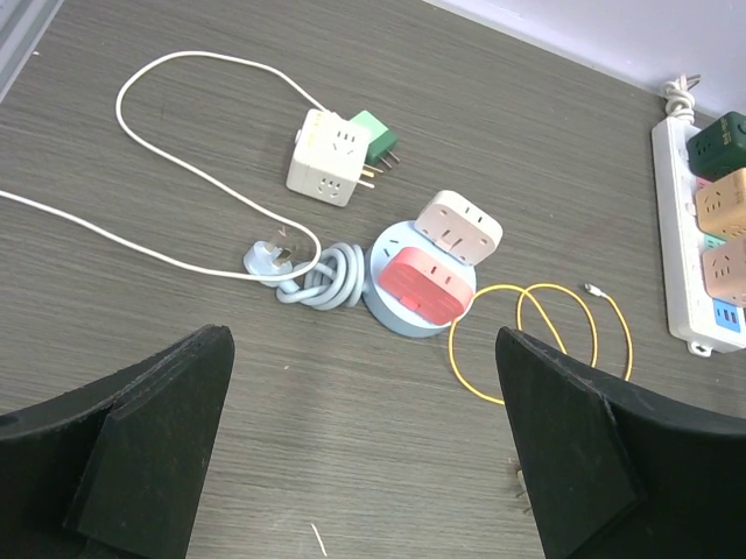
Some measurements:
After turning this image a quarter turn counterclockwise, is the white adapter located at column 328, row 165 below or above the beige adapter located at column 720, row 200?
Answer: Below.
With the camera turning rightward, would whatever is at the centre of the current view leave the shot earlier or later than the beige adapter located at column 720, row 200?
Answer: Earlier.
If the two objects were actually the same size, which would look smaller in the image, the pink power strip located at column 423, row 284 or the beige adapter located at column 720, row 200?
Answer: The beige adapter.
